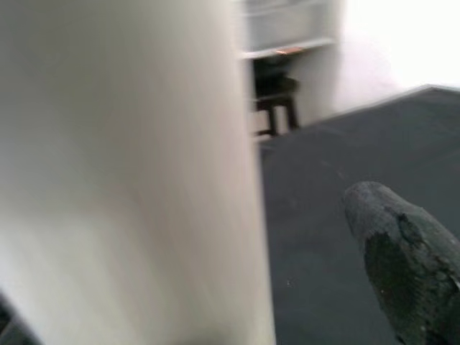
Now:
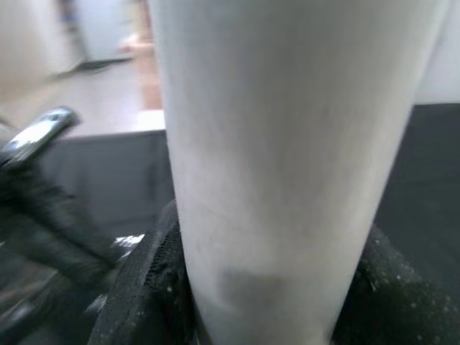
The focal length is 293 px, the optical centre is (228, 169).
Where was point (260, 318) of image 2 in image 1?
out of view
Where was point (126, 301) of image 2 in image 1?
out of view
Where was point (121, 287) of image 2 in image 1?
out of view
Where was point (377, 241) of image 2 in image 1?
on the gripper
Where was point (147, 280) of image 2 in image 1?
out of view
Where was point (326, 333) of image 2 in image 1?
out of view
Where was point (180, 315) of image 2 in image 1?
out of view
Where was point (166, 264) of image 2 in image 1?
out of view
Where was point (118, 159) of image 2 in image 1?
hidden
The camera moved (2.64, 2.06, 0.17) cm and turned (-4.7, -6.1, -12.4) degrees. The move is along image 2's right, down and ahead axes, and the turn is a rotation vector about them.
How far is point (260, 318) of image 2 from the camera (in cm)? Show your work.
Same point in image 1: out of view, so can't triangulate
Estimated depth ≈ 5.6 cm
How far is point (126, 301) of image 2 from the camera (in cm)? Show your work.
Same point in image 1: out of view, so can't triangulate
Estimated depth ≈ 5.7 cm
